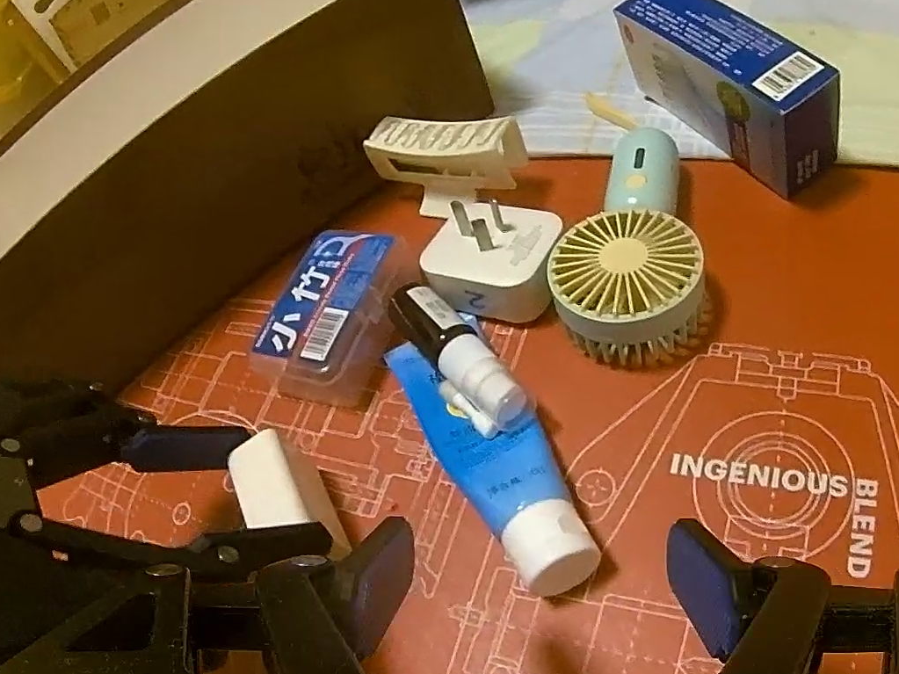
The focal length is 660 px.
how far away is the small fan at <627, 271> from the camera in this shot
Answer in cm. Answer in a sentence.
The small fan at <627, 271> sits 25.0 cm from the camera.
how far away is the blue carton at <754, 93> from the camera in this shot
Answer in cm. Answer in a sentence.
The blue carton at <754, 93> sits 25.2 cm from the camera.
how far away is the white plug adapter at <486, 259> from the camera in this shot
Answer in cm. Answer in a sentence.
The white plug adapter at <486, 259> sits 28.1 cm from the camera.
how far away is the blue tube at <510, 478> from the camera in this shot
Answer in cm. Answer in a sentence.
The blue tube at <510, 478> sits 22.8 cm from the camera.
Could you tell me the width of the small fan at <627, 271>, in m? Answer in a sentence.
From the image, the width of the small fan at <627, 271> is estimated at 0.059 m.
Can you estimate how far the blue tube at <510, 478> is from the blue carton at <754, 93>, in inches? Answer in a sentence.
The estimated distance from the blue tube at <510, 478> to the blue carton at <754, 93> is 7.4 in.
